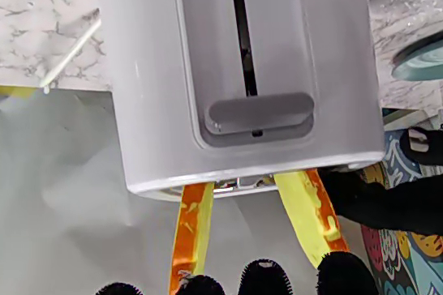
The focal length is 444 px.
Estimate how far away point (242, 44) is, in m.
0.204
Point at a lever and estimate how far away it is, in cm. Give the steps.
Location: (258, 113)
Opposite edges: (205, 119), (314, 106)
Span in pixels = √((314 - 205)² + (119 - 106)²) = 110 px
Actual span ≈ 4.6 cm
Depth = focal length × actual span / span in pixels = 444 × 4.6 / 110 = 18.6 cm
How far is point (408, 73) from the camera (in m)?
0.641
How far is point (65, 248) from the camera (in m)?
0.816
